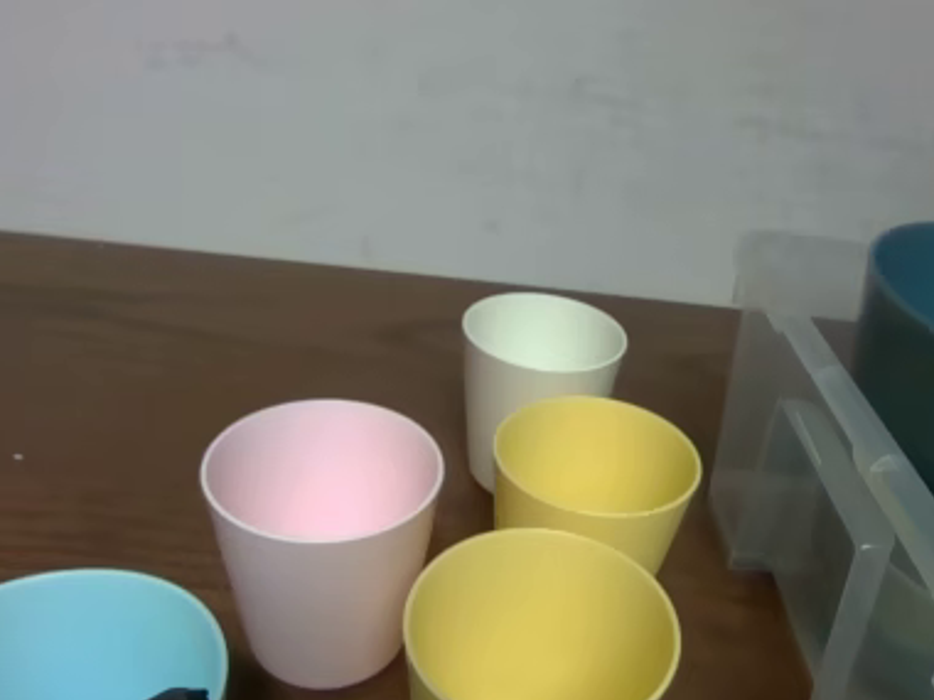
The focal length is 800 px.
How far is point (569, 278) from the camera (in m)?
0.60
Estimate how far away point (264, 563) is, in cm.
24.0
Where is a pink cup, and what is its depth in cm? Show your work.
Pixel: (320, 475)
Edges: (323, 401), (323, 686)
Apparent span = 686 − 401 = 285 px
Real span ≈ 10.0 cm
Distance from the camera = focal length × real span ÷ apparent span = 800 × 10.0 ÷ 285 = 28.1 cm
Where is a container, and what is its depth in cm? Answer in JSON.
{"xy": [910, 637], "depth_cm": 20.0}
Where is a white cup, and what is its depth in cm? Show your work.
Pixel: (544, 342)
Edges: (465, 392), (610, 387)
Apparent span = √((610 − 465)² + (392 − 387)²) = 145 px
Real span ≈ 6.6 cm
Distance from the camera = focal length × real span ÷ apparent span = 800 × 6.6 ÷ 145 = 36.4 cm
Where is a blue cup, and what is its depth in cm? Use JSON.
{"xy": [52, 649], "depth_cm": 20.8}
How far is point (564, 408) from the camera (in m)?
0.31
